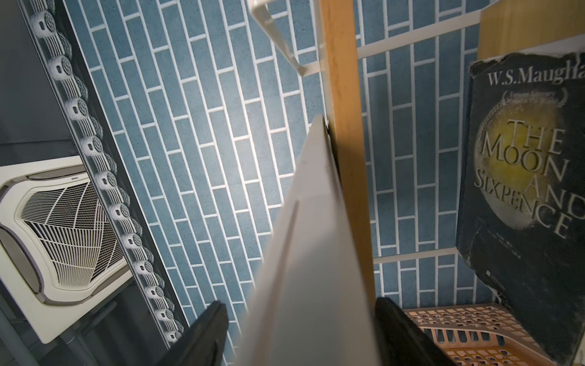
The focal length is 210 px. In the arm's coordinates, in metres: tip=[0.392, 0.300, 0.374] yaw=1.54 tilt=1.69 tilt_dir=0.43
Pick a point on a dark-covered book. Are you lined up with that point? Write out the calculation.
Dark-covered book: at (522, 174)
Where the gripper would land if lowered vertically: right of the image
Error right in the image ~ 0.074 m (measured in the arm's xy plane; from this camera angle, the point appears left of the landing spot)
Error up in the image ~ -0.100 m
Image right, in the arm's axes = (cos(yaw), sin(yaw)) = (cos(1.54), sin(1.54)) = (0.031, 1.000)
Image up, in the arm's axes = (-sin(yaw), cos(yaw)) = (-1.000, 0.031)
Move = error right * image right + error up * image up = 0.074 * (0.031, 1.000) + (-0.100) * (-1.000, 0.031) = (0.102, 0.071) m
Target = tip + move = (0.392, 0.300) + (0.102, 0.071) = (0.494, 0.371) m
Distance to move = sqrt(0.102**2 + 0.071**2) = 0.124 m
Lined up (within 0.02 m)? 0.124 >= 0.02, so no
